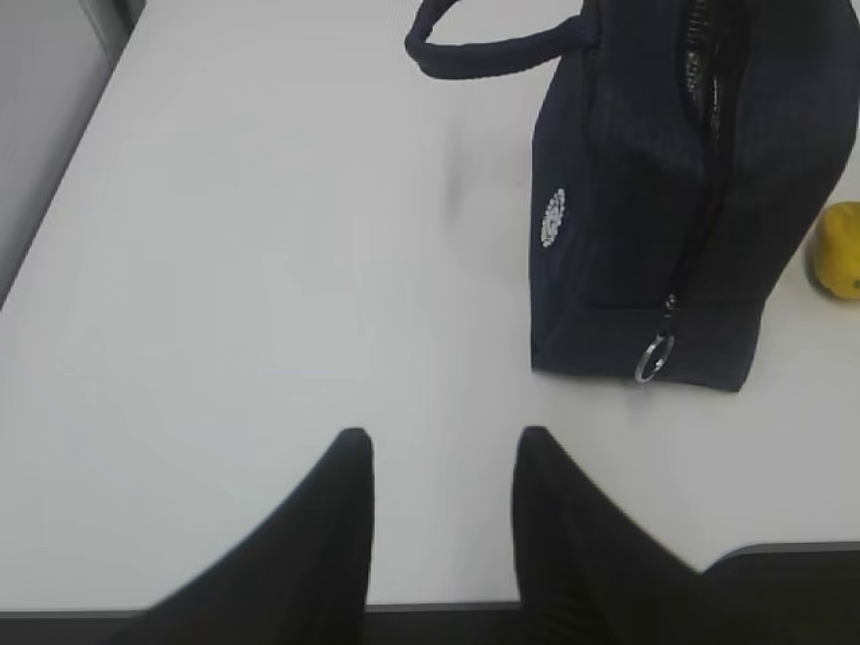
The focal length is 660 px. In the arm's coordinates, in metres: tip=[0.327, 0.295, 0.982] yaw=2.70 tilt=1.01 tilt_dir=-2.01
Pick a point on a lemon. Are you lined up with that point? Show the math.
Lemon: pixel (840, 247)
Where the gripper would land if it went straight down: below the image
Offset right in the image ≈ 0.253 m
Offset up in the image ≈ 0.240 m
Image right, in the arm's axes = (cos(yaw), sin(yaw)) = (cos(2.70), sin(2.70)) = (-0.904, 0.427)
Image up, in the arm's axes = (-sin(yaw), cos(yaw)) = (-0.427, -0.904)
Move = offset right × image right + offset up × image up = 0.253 × (-0.904, 0.427) + 0.240 × (-0.427, -0.904) = (-0.331, -0.109) m
New position = tip + move = (0.327, 0.295) + (-0.331, -0.109) = (-0.004, 0.186) m
Length of the move = √((-0.331)² + (-0.109)²) = 0.348 m
Lined up (within 0.02 m)? 0.348 ≥ 0.02, so no
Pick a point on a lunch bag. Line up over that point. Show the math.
Lunch bag: pixel (632, 202)
Where the gripper would land if it went straight down: below the image
Offset right in the image ≈ 0.087 m
Offset up in the image ≈ 0.176 m
Image right, in the arm's axes = (cos(yaw), sin(yaw)) = (cos(2.70), sin(2.70)) = (-0.904, 0.427)
Image up, in the arm's axes = (-sin(yaw), cos(yaw)) = (-0.427, -0.904)
Move = offset right × image right + offset up × image up = 0.087 × (-0.904, 0.427) + 0.176 × (-0.427, -0.904) = (-0.154, -0.122) m
New position = tip + move = (0.327, 0.295) + (-0.154, -0.122) = (0.173, 0.173) m
Length of the move = √((-0.154)² + (-0.122)²) = 0.196 m
Lined up to begin with (within 0.02 m)? 0.196 ≥ 0.02, so no
